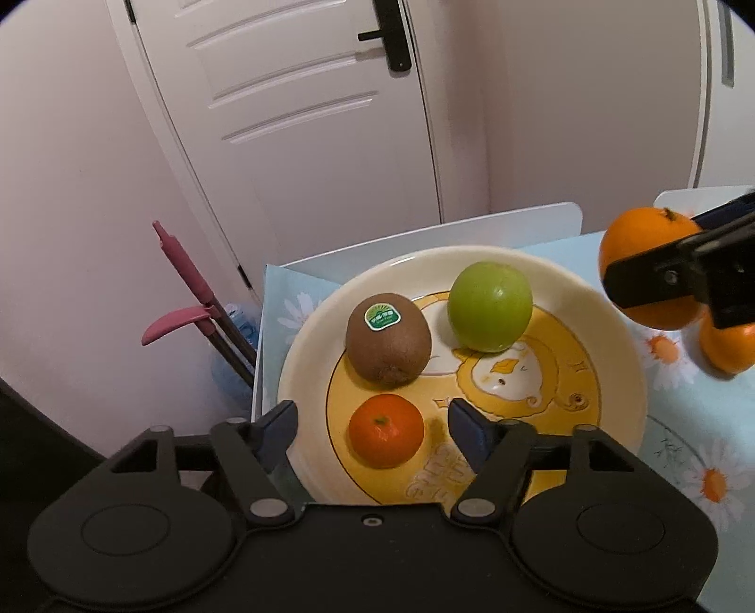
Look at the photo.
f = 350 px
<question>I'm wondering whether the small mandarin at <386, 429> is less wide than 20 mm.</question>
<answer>no</answer>
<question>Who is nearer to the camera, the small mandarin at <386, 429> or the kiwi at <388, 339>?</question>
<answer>the small mandarin</answer>
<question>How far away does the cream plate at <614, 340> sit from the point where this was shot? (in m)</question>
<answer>approx. 0.169 m</answer>
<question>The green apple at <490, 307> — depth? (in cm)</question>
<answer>approx. 18.4 cm</answer>
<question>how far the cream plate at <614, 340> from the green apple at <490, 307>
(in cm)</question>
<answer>approx. 7.9 cm</answer>
